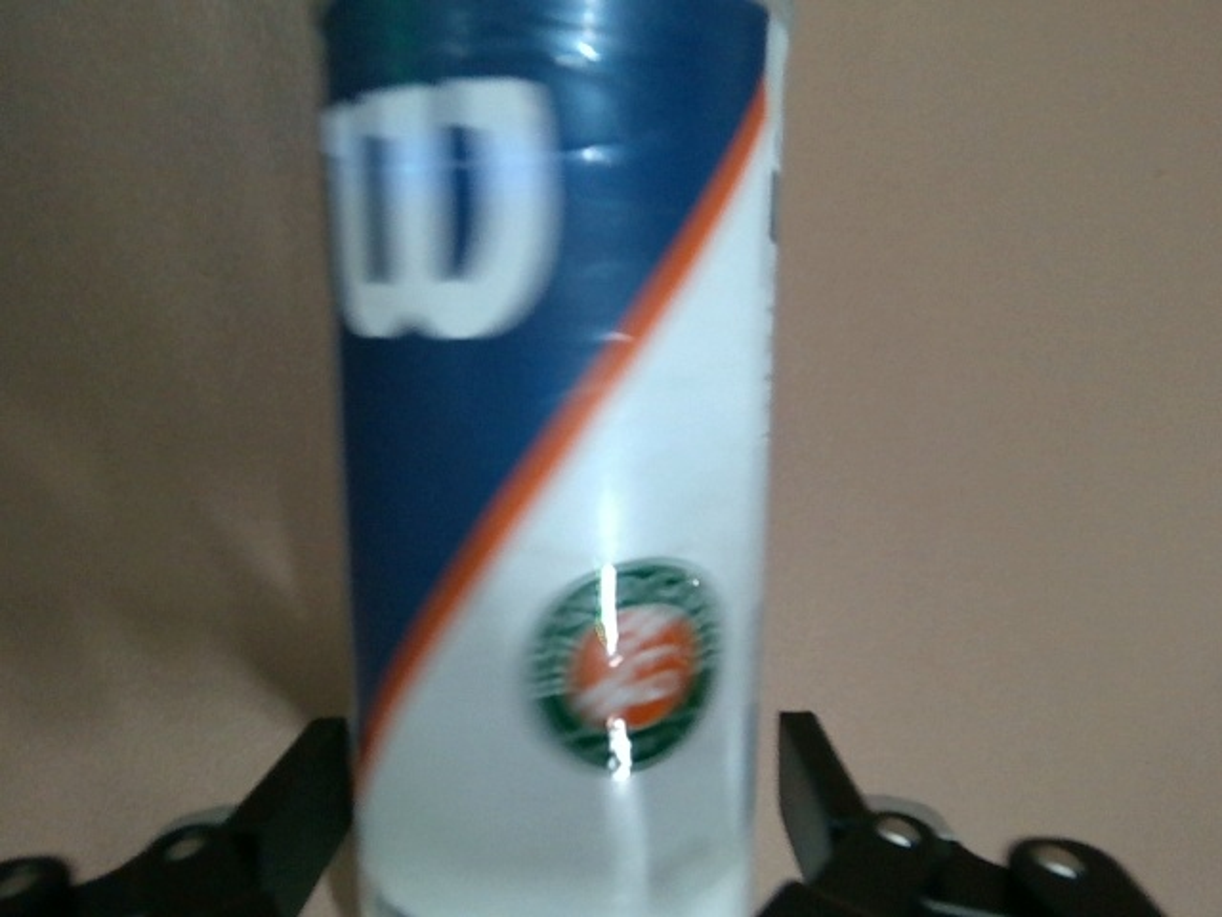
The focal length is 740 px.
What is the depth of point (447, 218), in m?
0.090
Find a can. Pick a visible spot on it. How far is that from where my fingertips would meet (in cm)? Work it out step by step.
Where the fingertips would meet: at (567, 730), depth: about 16.4 cm
Can: at (573, 478), depth: about 9.5 cm
Forward = object depth - fingertip depth = 9.5 - 16.4 = -6.9 cm
Right of the fingertips: about 0.5 cm
Down from the fingertips: about -5.8 cm
Distance = sqrt(forward^2 + right^2 + down^2) = sqrt((-6.9)^2 + 0.5^2 + (-5.8)^2) = 9.0 cm
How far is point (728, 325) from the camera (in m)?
0.099
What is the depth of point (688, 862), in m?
0.110
